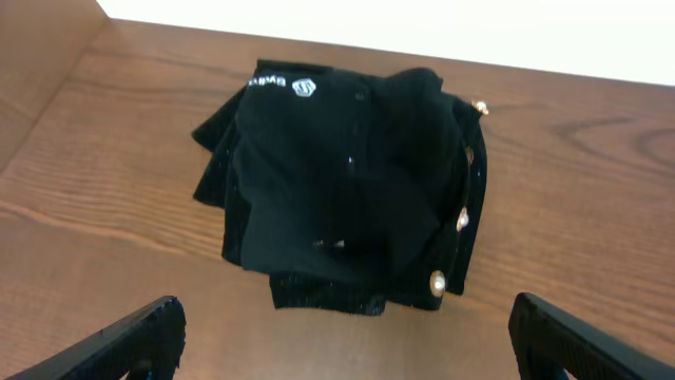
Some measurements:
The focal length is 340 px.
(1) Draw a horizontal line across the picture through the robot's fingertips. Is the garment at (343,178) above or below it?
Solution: Above
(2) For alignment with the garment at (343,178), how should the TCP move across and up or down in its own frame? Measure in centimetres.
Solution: Right 0.3 centimetres, then down 6.6 centimetres
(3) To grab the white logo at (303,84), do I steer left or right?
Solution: Left
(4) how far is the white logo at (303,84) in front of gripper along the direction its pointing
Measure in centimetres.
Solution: 29.8 centimetres
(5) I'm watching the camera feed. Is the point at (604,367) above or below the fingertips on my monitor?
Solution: Below
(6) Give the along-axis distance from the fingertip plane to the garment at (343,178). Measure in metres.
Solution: 0.236 metres
